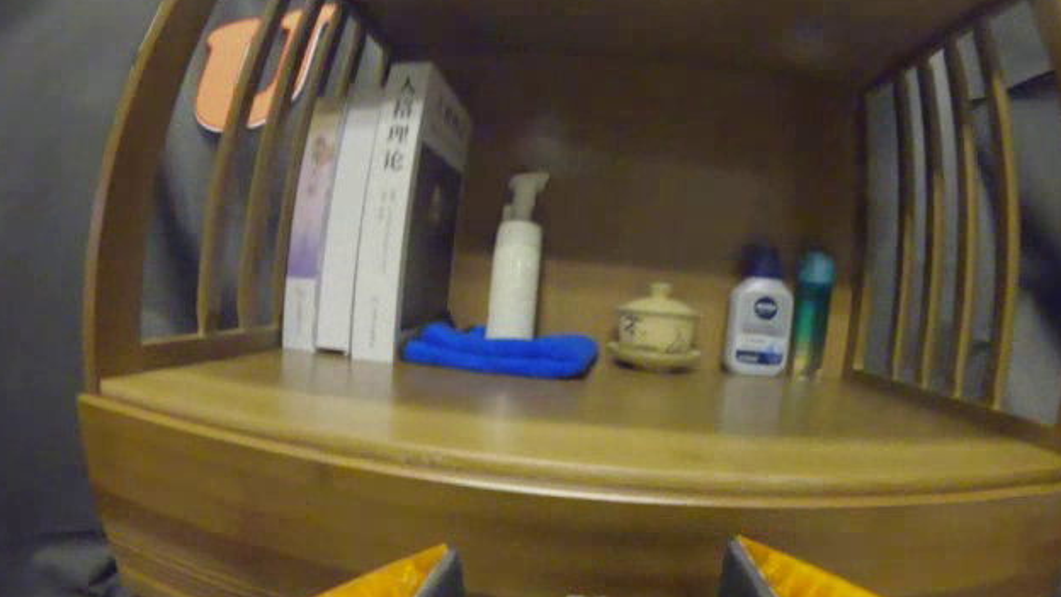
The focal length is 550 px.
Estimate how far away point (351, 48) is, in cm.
40.5
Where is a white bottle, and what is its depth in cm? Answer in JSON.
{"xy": [514, 279], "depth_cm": 49.6}
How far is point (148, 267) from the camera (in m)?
0.78
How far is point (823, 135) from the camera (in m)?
0.51
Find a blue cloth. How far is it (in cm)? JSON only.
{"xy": [551, 356], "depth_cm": 41.3}
